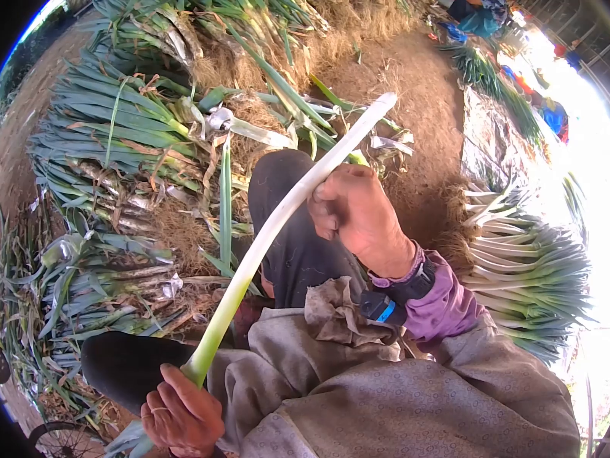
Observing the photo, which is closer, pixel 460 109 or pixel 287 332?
pixel 287 332

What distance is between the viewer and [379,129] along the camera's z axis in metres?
0.902

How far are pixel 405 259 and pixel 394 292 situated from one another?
0.148 feet

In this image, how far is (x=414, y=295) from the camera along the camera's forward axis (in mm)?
235

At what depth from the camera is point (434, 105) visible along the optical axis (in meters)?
1.032

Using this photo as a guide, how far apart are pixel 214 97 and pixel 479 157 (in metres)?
1.323

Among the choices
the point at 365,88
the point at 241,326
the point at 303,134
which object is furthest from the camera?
the point at 365,88

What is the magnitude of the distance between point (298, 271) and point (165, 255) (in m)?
0.488

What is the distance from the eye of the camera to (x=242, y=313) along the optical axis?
444 millimetres

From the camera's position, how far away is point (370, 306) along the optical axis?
23.5cm

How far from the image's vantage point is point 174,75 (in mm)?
565

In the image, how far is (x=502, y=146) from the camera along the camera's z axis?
110.1 cm

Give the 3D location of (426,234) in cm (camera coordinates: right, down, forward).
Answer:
(49.0, 2.0, 85.8)

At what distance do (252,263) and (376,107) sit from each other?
20.7cm

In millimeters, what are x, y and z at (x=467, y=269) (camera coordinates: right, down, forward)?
(528, 129, 624)

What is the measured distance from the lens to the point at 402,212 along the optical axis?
0.850 metres

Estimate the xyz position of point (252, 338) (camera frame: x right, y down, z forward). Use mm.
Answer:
(-94, 190, 374)

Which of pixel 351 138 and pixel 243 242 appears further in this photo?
pixel 243 242

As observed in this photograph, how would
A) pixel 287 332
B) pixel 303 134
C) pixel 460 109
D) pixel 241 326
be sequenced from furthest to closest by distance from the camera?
pixel 460 109
pixel 303 134
pixel 241 326
pixel 287 332

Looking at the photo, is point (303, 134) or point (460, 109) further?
point (460, 109)

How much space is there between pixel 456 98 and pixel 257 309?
5.349ft

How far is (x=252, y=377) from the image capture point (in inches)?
11.27

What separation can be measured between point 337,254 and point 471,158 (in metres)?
1.137
